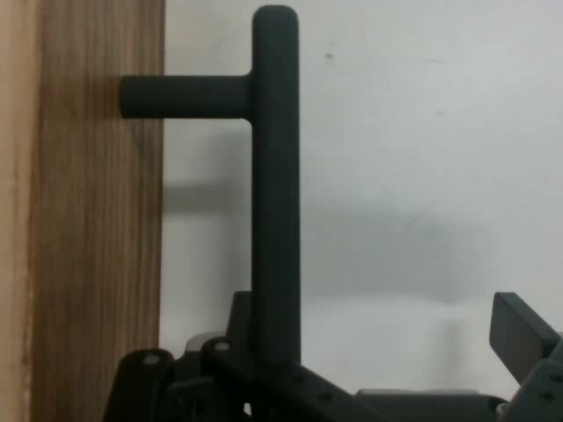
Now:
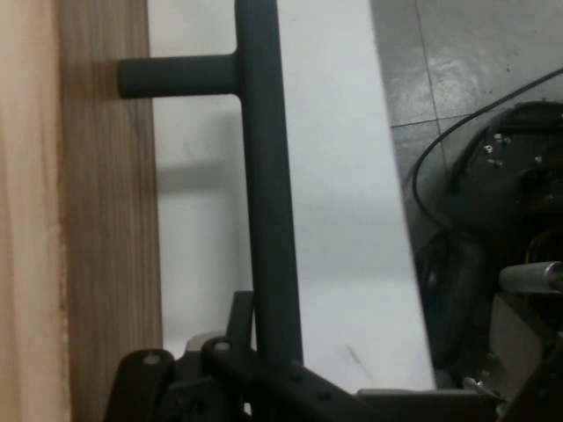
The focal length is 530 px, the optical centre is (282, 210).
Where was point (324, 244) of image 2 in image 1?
out of view
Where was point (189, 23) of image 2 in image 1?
out of view
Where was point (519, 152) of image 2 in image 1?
out of view
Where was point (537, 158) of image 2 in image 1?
out of view
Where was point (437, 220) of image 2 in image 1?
out of view
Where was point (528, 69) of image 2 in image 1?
out of view
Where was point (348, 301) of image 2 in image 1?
out of view
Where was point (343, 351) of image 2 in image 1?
out of view
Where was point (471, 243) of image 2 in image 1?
out of view
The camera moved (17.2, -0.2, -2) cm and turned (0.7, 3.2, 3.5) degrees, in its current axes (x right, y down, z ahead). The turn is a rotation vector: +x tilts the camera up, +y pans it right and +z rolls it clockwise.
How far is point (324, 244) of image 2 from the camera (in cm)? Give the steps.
Same point in image 1: out of view, so can't triangulate
Depth by eye: about 25.0 cm
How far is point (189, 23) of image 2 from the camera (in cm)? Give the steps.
Same point in image 1: out of view, so can't triangulate
Depth by eye: about 26.5 cm
